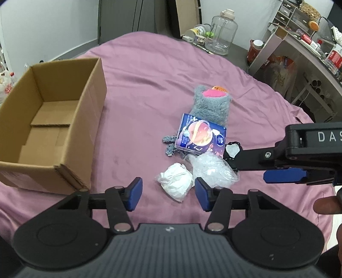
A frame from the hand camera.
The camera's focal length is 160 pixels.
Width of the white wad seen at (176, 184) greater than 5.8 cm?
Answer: no
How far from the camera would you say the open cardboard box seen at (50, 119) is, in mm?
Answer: The depth is 235 mm.
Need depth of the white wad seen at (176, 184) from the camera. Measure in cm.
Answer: Somewhere near 19.3 cm.
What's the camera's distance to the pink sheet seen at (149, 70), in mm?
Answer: 368 mm or so.
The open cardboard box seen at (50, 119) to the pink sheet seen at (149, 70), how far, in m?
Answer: The distance is about 0.256 m.
